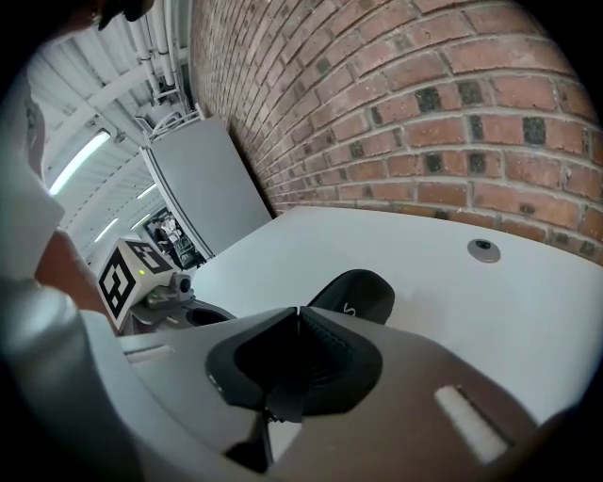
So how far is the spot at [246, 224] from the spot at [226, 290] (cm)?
I'd say 67.2 cm.
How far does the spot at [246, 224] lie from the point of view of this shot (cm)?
Somewhere near 95.1 cm.
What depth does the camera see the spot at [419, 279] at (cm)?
I'd estimate 16.5 cm.
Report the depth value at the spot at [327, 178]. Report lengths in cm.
Estimated at 46.3 cm.
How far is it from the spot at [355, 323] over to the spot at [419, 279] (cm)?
About 16.0 cm apart.
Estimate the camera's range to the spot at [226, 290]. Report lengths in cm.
Roughly 34.9 cm from the viewpoint.
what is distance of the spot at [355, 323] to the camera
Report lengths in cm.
Its depth is about 8.0 cm.
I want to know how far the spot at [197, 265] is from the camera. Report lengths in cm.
I'd estimate 205.4 cm.
